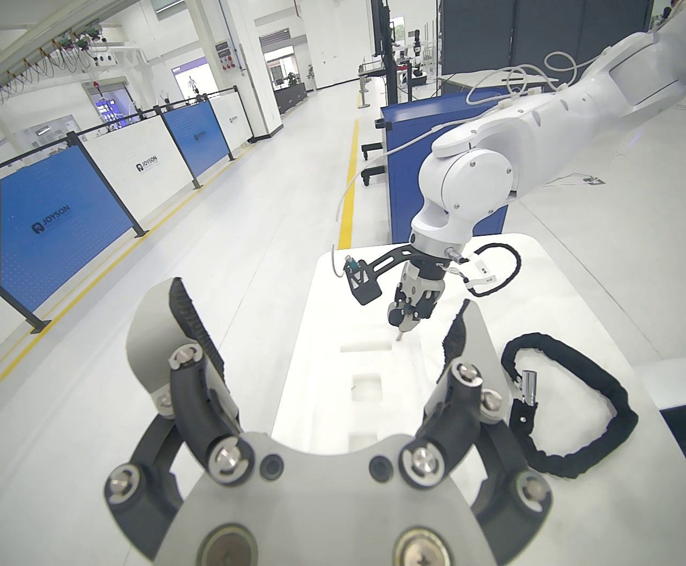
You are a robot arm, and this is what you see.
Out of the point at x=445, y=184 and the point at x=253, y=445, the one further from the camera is the point at x=445, y=184.
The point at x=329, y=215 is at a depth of 231 centimetres.
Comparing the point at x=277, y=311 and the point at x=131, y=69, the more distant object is the point at x=131, y=69.
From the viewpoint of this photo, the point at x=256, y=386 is 116 centimetres away.
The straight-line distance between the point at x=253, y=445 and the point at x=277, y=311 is 147 centimetres.
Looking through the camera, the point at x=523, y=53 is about 251 centimetres away.
